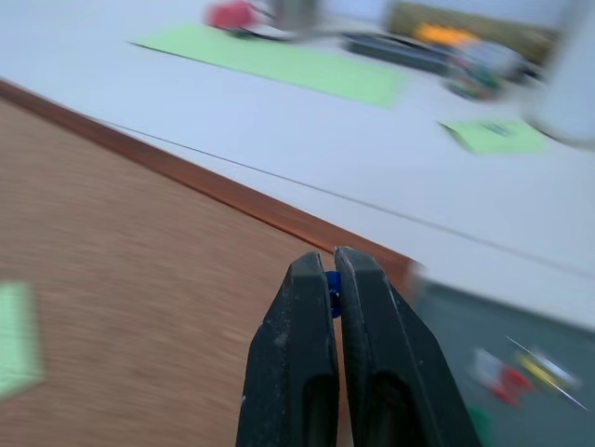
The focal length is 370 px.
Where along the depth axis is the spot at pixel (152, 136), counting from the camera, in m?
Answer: In camera coordinates, the spot at pixel (152, 136) has a depth of 0.274m.
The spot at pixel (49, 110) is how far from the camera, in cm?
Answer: The distance between the lens and the spot at pixel (49, 110) is 26.5cm.
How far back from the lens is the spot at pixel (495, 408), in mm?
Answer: Relative to the camera, the spot at pixel (495, 408) sits at a depth of 148mm.
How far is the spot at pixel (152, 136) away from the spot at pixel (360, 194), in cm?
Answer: The Euclidean distance from the spot at pixel (152, 136) to the spot at pixel (360, 194) measures 16.0cm.
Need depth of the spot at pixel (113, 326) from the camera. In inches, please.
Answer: Relative to the camera, the spot at pixel (113, 326) sits at a depth of 5.9in.
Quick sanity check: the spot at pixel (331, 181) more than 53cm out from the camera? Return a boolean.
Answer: False
